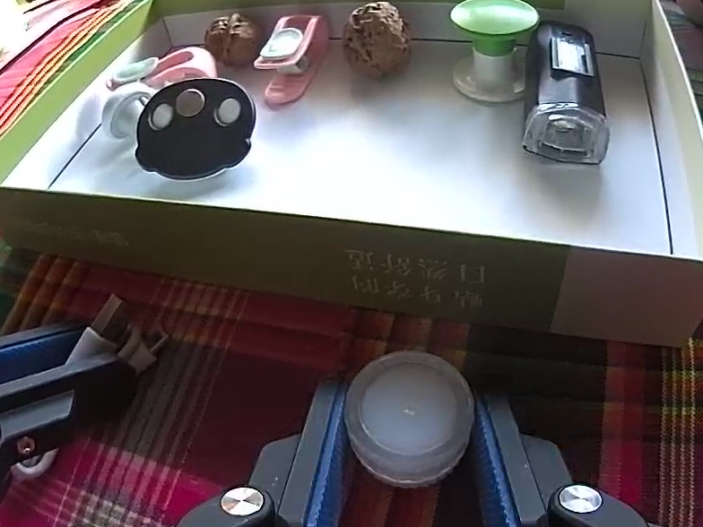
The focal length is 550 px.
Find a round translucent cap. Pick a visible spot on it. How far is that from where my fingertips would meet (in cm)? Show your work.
Where the fingertips would meet: at (408, 409), depth ≈ 12.9 cm
Round translucent cap: at (408, 427), depth ≈ 10.8 cm
Ahead = object depth − fingertip depth = 10.8 − 12.9 = -2.1 cm
Right of the fingertips ≈ 0.0 cm
Down from the fingertips ≈ -0.2 cm
Straight-line distance = √(ahead² + right² + down²) = √((-2.1)² + 0.0² + (-0.2)²) = 2.1 cm
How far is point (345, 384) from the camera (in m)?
0.117
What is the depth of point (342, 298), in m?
0.145
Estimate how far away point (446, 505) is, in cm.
11.4
